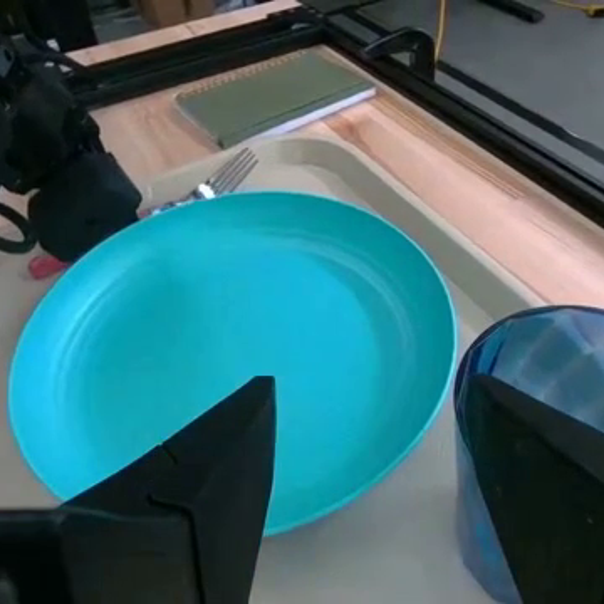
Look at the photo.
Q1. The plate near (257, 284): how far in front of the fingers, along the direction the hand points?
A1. Still 10.3 in.

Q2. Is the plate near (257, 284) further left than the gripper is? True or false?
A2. true

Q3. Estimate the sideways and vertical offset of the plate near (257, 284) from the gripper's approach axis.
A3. Move the gripper 2.3 in to the left and 2.5 in down.

